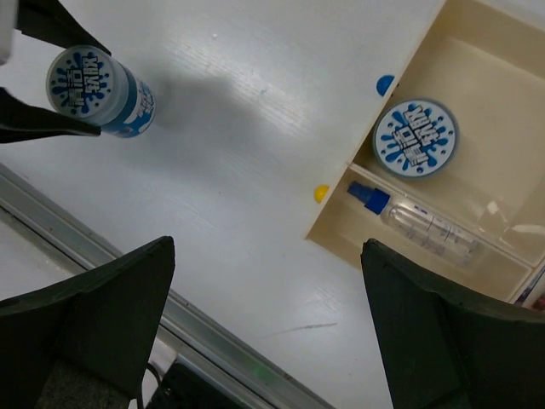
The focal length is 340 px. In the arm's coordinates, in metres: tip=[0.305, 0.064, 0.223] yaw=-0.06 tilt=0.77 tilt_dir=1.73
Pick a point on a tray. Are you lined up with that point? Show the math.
Tray: at (485, 60)
Going straight down, the gripper lands at: (315, 197)
Gap right in the picture ≈ 0.154 m
Gap up in the picture ≈ 0.129 m
Picture right, in the arm's axes = (cos(yaw), sin(yaw)) = (cos(-0.06), sin(-0.06)) = (0.998, -0.060)
Picture up, in the arm's axes = (-sin(yaw), cos(yaw)) = (0.060, 0.998)
Move = gap right * picture right + gap up * picture up = 0.154 * (0.998, -0.060) + 0.129 * (0.060, 0.998) = (0.161, 0.120) m
New position = tip + move = (0.305, 0.064) + (0.161, 0.120) = (0.466, 0.184) m
Length of the move = sqrt(0.161^2 + 0.120^2) = 0.201 m
Lined up (within 0.02 m)? 0.201 >= 0.02, so no
